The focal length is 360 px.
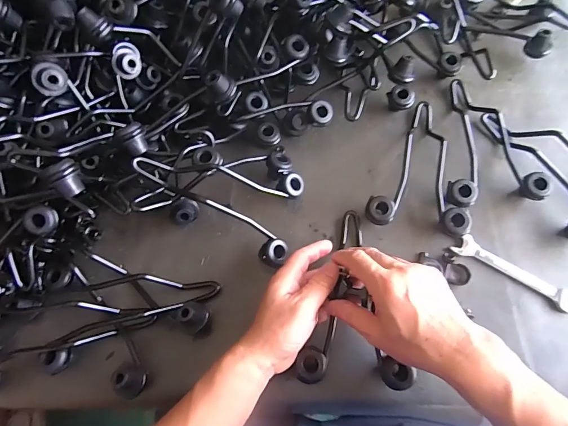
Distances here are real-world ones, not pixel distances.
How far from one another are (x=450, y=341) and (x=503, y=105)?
381mm

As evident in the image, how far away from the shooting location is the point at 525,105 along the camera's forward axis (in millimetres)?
515

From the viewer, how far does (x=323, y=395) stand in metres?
0.39

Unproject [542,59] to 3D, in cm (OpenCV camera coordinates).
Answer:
(37.9, -22.6, 53.4)

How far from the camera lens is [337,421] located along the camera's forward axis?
51.3 centimetres

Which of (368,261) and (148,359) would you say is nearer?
(368,261)

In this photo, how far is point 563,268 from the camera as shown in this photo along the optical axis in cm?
41.9

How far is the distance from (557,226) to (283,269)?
33.8cm

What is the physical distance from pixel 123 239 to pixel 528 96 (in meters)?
0.59

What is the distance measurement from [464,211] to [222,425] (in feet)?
1.11

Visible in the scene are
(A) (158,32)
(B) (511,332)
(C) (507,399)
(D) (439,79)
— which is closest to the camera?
(C) (507,399)

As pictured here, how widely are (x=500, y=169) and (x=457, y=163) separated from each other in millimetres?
52

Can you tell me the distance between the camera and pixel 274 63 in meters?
0.46

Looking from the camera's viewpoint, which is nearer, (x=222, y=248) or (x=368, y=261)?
(x=368, y=261)

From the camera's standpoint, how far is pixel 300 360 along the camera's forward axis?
0.37 m

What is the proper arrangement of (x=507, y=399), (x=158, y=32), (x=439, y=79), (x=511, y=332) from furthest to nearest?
(x=439, y=79)
(x=158, y=32)
(x=511, y=332)
(x=507, y=399)

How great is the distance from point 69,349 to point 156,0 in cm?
43.2

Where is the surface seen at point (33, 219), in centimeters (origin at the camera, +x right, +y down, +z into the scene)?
(-27.3, 0.7, 39.6)

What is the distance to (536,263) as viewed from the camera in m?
0.42

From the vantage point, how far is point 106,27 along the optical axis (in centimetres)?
37.7

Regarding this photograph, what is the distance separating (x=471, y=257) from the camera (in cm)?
42.6

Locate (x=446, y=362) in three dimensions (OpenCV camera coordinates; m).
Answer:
(0.131, 0.120, 0.294)

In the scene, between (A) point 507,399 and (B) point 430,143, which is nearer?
(A) point 507,399
